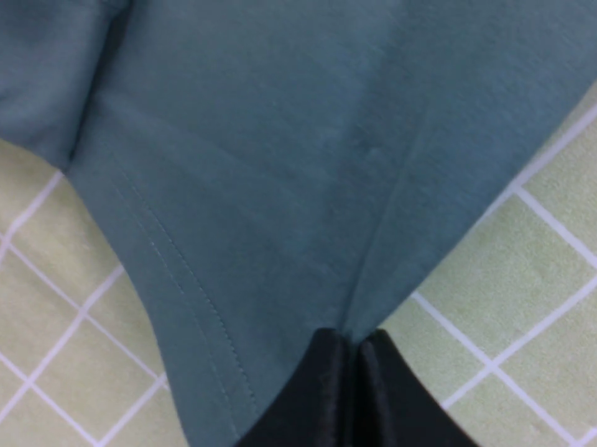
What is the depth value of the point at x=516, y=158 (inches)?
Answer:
6.6 inches.
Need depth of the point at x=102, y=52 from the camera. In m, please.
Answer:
It's roughly 0.194 meters from the lens.
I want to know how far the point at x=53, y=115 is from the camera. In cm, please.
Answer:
Estimated at 19.5 centimeters.
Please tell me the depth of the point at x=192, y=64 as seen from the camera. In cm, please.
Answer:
Roughly 18.8 centimeters from the viewpoint.
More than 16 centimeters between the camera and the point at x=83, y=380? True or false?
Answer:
True.
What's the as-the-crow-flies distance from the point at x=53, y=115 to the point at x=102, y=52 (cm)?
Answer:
It comes to 2.7 centimeters.
